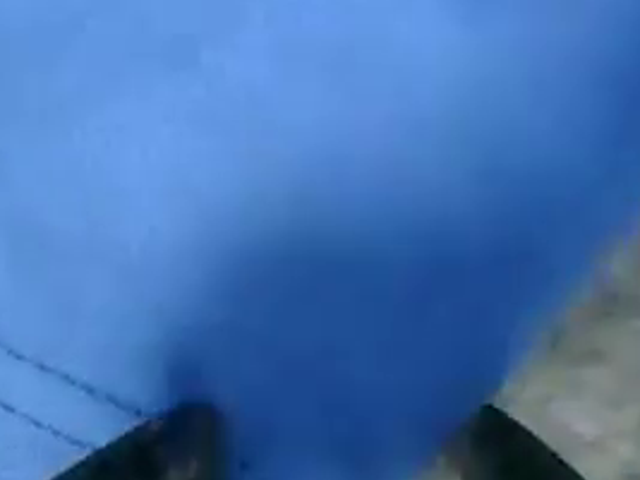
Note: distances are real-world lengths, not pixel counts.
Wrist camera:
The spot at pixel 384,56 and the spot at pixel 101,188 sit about 3 cm from each other.
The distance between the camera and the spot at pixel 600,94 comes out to 11 cm.
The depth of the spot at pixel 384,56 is 11 cm.
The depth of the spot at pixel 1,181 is 11 cm.
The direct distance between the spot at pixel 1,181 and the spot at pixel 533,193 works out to 5 cm.
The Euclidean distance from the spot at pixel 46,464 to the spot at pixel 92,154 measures 4 cm.
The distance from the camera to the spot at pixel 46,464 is 12 cm.
